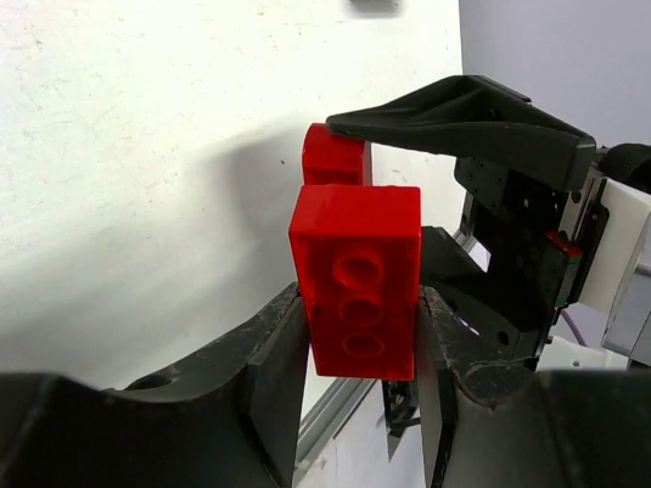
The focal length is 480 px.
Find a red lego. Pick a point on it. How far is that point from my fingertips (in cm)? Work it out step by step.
Where the fingertips would meet: at (363, 295), depth ≈ 14.9 cm
Red lego: at (355, 236), depth ≈ 11.3 cm
Ahead = object depth − fingertip depth = 11.3 − 14.9 = -3.6 cm
Right of the fingertips ≈ 0.0 cm
Down from the fingertips ≈ -1.8 cm
Straight-line distance = √(ahead² + right² + down²) = √((-3.6)² + 0.0² + (-1.8)²) = 4.0 cm
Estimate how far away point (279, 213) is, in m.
0.336
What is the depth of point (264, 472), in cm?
9.6
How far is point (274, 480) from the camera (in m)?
0.103
